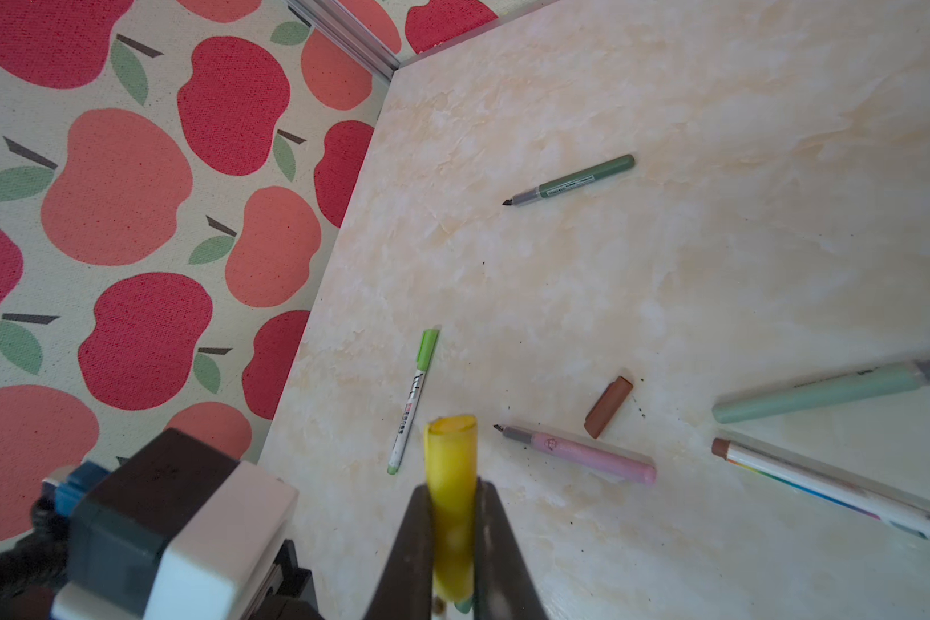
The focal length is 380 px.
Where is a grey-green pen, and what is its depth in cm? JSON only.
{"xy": [619, 165], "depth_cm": 30.1}
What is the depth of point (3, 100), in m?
0.42
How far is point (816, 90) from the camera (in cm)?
23.2
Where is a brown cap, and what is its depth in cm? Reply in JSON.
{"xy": [611, 400], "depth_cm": 25.6}
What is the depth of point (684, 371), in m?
0.24
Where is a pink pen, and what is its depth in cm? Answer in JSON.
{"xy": [615, 464], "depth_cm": 24.4}
